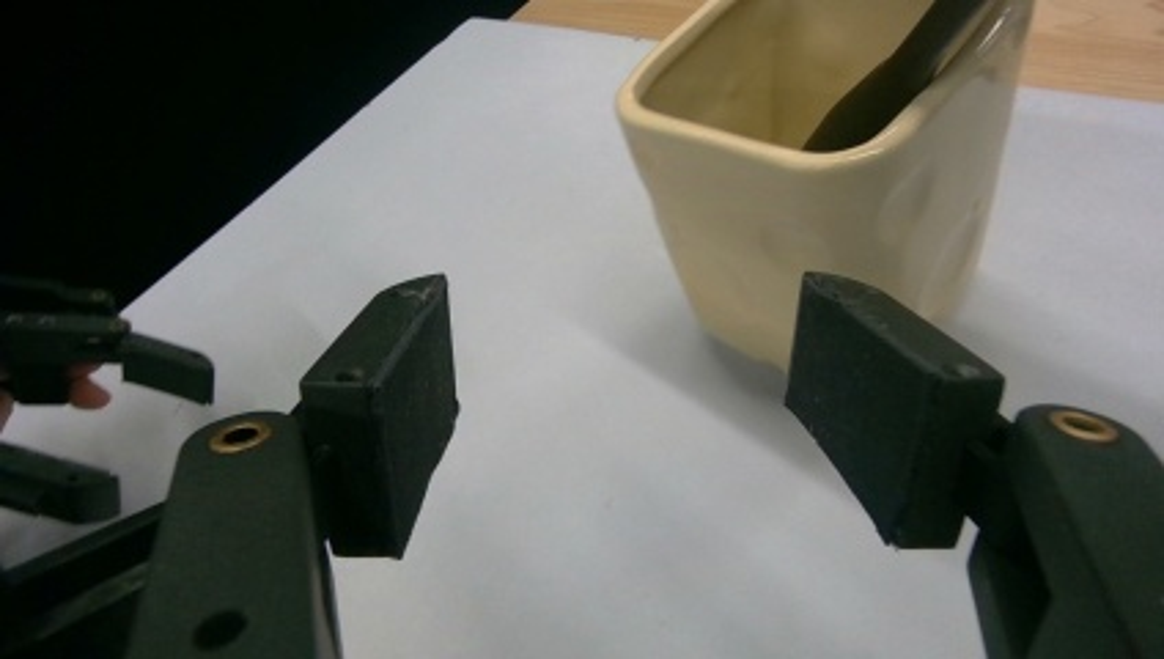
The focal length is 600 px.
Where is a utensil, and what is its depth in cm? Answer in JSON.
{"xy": [890, 67], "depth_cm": 12.9}
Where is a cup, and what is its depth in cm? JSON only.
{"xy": [827, 207], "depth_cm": 13.2}
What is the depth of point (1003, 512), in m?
0.070
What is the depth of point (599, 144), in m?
0.345
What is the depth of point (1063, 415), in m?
0.071
